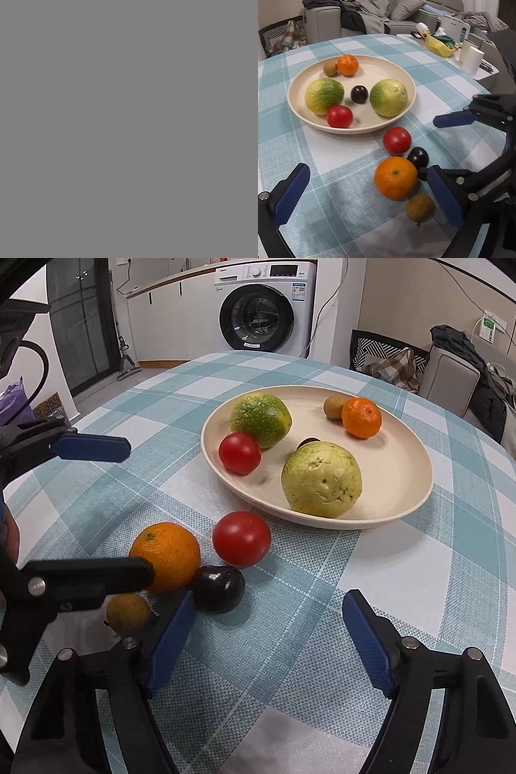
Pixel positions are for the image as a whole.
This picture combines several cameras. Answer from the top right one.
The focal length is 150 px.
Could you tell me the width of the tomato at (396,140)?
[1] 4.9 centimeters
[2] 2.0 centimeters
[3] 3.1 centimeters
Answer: [3] 3.1 centimeters
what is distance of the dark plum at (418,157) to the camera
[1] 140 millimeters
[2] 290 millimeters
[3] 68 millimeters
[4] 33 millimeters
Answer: [1] 140 millimeters
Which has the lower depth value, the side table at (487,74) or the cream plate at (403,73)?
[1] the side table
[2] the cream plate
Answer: [2] the cream plate
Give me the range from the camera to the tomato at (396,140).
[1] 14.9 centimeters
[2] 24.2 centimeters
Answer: [1] 14.9 centimeters
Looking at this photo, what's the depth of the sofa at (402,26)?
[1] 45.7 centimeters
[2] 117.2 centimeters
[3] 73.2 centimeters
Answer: [2] 117.2 centimeters
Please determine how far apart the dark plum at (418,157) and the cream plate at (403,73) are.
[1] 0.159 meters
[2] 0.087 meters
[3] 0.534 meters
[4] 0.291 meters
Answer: [1] 0.159 meters
